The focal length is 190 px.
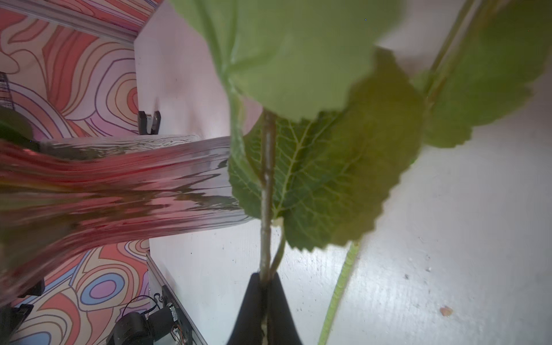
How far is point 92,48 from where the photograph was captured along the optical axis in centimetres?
60.5

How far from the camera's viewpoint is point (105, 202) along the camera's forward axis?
0.140 metres

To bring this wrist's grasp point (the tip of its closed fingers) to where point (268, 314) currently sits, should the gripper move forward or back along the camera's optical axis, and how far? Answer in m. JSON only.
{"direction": "back", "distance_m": 0.026}

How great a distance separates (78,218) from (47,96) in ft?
2.276

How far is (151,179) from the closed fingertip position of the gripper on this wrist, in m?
0.123

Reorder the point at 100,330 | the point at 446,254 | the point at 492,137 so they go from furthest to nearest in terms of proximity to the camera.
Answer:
the point at 100,330, the point at 446,254, the point at 492,137

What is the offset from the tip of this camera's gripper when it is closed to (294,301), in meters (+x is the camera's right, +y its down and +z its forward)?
(0.034, 0.098, 0.144)

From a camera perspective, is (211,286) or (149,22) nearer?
(211,286)

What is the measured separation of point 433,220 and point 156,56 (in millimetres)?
624

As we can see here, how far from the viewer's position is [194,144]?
19.8 cm

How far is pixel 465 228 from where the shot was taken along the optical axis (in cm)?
12.5

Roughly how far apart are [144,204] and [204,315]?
0.393 metres

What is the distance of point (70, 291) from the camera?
2.074ft

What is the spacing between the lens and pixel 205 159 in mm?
189

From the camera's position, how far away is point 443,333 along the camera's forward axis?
0.454ft

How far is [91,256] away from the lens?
66.0 cm

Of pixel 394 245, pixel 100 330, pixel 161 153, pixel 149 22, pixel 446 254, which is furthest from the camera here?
pixel 100 330

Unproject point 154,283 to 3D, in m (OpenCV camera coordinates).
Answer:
(-0.411, 0.381, 0.711)

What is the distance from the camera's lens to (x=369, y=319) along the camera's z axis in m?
0.175

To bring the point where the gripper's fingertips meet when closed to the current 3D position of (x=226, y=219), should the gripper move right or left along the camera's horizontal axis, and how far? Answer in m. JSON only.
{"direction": "left", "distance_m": 0.045}

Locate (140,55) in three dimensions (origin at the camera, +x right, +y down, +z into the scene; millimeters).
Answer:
(-388, -335, 594)

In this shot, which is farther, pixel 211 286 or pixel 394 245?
pixel 211 286

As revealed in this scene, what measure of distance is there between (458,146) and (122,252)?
942 mm

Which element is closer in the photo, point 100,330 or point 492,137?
point 492,137

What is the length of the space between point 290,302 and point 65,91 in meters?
0.805

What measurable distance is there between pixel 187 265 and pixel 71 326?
552mm

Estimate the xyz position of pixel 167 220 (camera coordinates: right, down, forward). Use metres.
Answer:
(-0.090, 0.041, 0.175)
